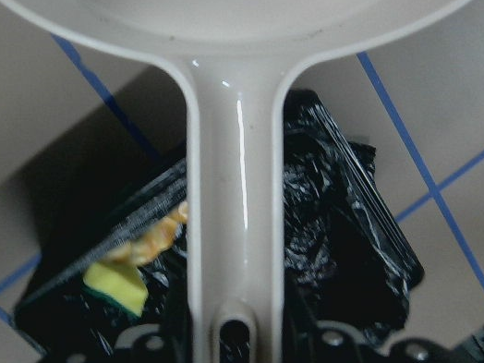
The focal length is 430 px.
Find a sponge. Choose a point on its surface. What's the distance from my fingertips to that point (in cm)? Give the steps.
Where the fingertips would meet: at (232, 306), depth ≈ 16.0 cm
Sponge: at (115, 282), depth ≈ 42.9 cm
Ahead = object depth − fingertip depth = 42.9 − 16.0 = 26.9 cm
Right of the fingertips ≈ -9.6 cm
Down from the fingertips ≈ 7.3 cm
Distance = √(ahead² + right² + down²) = √(26.9² + (-9.6)² + 7.3²) = 29.5 cm
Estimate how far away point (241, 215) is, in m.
0.138
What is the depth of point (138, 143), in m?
0.435
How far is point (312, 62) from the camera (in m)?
0.143
